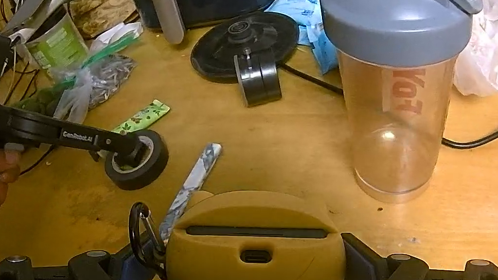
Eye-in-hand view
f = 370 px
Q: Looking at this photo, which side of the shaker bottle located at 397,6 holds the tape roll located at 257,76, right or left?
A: Left.
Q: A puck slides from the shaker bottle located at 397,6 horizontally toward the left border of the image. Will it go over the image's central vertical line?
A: Yes.
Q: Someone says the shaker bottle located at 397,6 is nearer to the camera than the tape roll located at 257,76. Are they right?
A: Yes.
